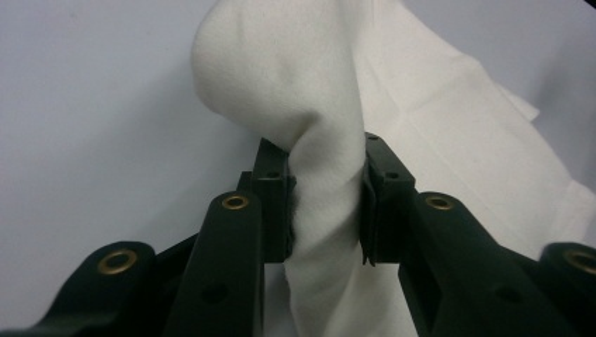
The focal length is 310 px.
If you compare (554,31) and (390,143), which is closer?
(390,143)

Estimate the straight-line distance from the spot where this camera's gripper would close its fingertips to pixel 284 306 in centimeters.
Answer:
5.1

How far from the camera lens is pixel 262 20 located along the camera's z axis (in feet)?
0.235

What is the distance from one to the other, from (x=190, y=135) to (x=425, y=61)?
146 mm

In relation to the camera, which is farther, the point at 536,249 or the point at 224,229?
the point at 536,249

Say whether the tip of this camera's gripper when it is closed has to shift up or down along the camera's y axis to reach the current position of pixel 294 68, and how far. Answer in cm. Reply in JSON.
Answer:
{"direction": "up", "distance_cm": 2.6}

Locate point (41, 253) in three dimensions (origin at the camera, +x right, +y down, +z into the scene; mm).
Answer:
(-83, 27, 98)

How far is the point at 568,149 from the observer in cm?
19.8

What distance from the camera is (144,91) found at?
13.1 cm

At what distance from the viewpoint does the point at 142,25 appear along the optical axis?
0.473ft

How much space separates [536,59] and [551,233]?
139 millimetres

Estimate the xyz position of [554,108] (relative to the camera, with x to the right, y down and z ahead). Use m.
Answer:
(0.178, -0.042, 0.211)

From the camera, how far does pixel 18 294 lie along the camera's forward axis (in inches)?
3.65

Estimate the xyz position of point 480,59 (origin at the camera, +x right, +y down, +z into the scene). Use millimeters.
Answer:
(126, -76, 210)

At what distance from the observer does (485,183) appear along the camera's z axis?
167mm

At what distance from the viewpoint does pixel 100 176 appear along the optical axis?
0.113 m

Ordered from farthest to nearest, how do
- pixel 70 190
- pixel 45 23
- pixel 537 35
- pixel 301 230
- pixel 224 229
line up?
pixel 537 35, pixel 45 23, pixel 70 190, pixel 301 230, pixel 224 229

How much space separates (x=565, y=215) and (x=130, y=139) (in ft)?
0.758

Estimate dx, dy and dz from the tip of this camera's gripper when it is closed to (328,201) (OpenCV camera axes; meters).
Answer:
(-0.002, 0.007, -0.030)

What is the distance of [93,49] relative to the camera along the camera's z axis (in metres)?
0.132

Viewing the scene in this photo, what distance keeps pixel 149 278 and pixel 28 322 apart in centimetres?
6.4

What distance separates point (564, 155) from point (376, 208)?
18.9 centimetres

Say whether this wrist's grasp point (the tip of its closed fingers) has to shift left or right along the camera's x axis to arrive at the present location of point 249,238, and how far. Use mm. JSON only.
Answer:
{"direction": "left", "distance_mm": 20}

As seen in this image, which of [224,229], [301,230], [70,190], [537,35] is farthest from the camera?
[537,35]

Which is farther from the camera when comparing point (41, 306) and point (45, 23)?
point (45, 23)

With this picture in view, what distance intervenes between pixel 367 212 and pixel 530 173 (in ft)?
0.501

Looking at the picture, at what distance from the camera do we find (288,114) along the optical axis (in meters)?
0.075
